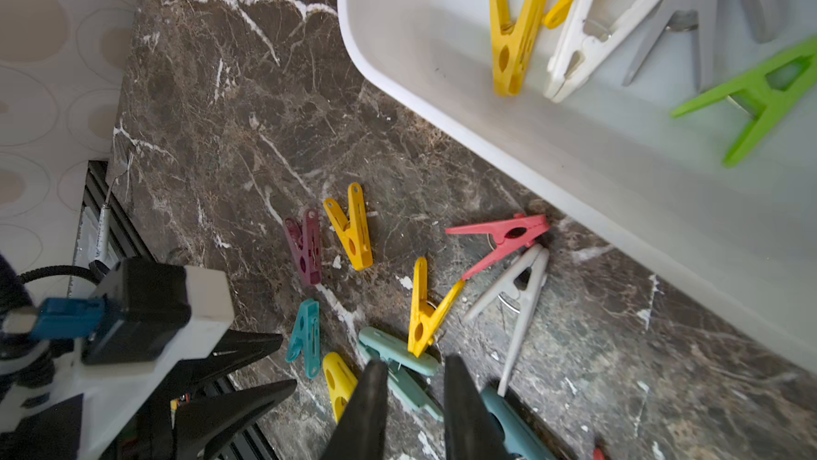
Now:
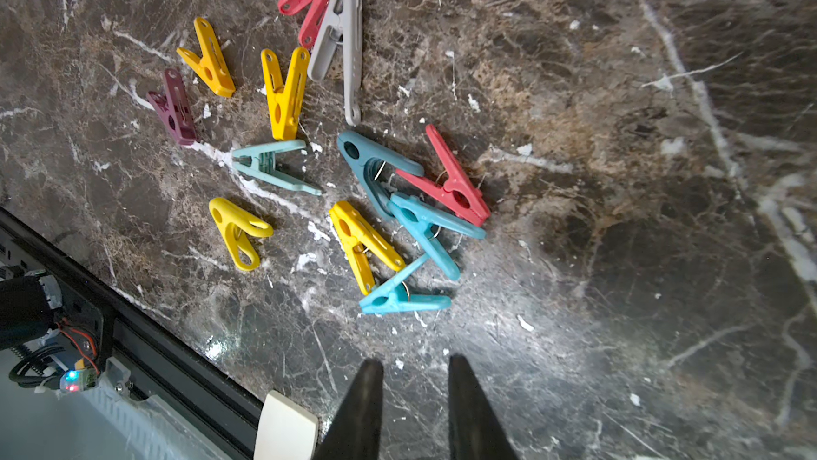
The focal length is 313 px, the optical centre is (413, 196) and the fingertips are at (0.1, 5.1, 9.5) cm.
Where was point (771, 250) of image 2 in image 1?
out of view
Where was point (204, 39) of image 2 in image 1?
[354, 208]
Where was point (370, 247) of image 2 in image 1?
out of view
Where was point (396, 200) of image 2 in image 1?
out of view
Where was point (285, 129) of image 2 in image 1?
[423, 348]
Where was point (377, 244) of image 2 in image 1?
out of view
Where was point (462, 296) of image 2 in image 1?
out of view
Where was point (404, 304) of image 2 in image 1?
out of view
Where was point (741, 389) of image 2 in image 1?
out of view
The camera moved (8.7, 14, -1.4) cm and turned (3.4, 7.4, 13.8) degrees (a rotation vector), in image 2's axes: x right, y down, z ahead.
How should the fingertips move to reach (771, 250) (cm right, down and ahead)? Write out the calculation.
In image 1: out of view, so can't triangulate
Estimated depth ~ 12.9 cm
Right of the camera = (x - centre x) * depth / focal length = (771 - 413) * 12.9 / 313 = 14.8 cm
Down from the camera = (y - centre y) * depth / focal length = (250 - 196) * 12.9 / 313 = 2.2 cm
Offset = (right, down, depth) - fingertips = (14.8, 2.2, 12.9) - (0.1, 5.1, 9.5) = (14.7, -2.9, 3.4) cm
Between the fingers? no
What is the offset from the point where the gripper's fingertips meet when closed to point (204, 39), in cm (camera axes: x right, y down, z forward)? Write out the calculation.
In image 1: (354, 208)
Lens distortion: small
Corrected for the turn = (354, 208) rotated by (-3.4, -7.4, -13.8) degrees = (318, 246)
Shift in y = 246 - 39 = 207 px
Pixels from centre = 246 - 196 = 50 px
Depth = (focal length * move down - pixels from centre * move ahead) / shift = (313 * 14 - 50 * (-1.4)) / 207 = (4382 - (-70)) / 207 = 4452 / 207 = 21.5 cm
Right of the camera ~ -14.4 cm
Down from the camera ~ -10.1 cm
Offset = (right, down, depth) - fingertips = (-14.4, -10.1, 21.5) - (0.1, 5.1, 9.5) = (-14.5, -15.2, 12.0) cm
Between the fingers? no
